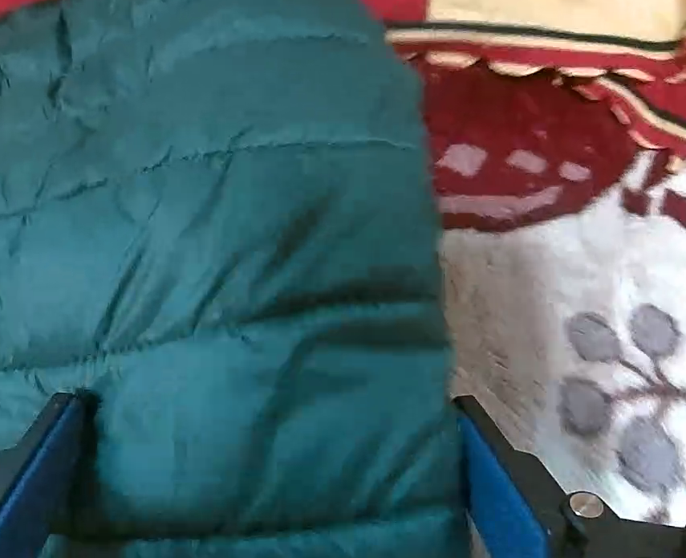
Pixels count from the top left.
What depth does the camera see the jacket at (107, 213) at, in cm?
10.2
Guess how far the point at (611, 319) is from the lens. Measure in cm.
17.2
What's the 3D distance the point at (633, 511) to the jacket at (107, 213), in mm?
170
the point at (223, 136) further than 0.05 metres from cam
Yes
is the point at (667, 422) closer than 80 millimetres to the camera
No
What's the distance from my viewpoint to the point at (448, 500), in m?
0.093
